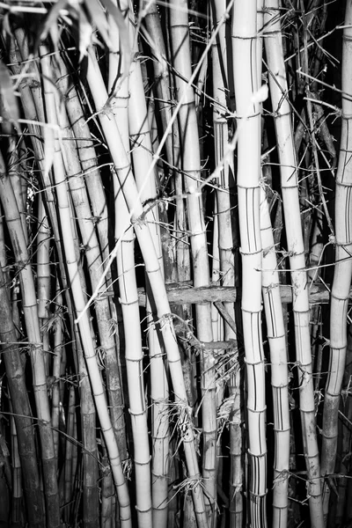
the narrow bamboo leaf at (x=48, y=149) how wide
I need it in meters. Just the number.
=> 0.03
Jaw opening for the pale bamboo cane at (x=130, y=311) (meters)? Just the number.
=> 0.06
From the camera's point of view, is the narrow bamboo leaf at (x=48, y=149) or the pale bamboo cane at (x=130, y=311) farther away?
=> pale bamboo cane
